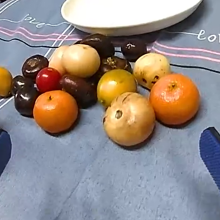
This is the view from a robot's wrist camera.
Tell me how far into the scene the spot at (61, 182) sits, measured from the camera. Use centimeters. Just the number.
18.0

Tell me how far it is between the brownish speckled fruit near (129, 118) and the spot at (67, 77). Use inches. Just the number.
3.3

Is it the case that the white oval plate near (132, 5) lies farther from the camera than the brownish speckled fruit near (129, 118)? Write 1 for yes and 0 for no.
1

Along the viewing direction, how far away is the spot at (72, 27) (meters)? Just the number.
0.378

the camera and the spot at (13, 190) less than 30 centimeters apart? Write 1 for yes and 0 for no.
1

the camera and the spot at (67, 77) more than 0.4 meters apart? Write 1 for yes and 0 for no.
0

